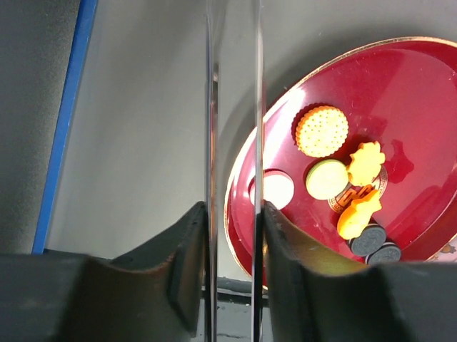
Operator: Suppose the lens faces south horizontally: is the round orange cookie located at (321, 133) more to the west or east of the image centre?
Robot: West
Operator: If the gripper slid straight sideways into the round orange cookie, which side of the round orange cookie, as the camera sees it, would not take the hit, right or left?
Robot: Right
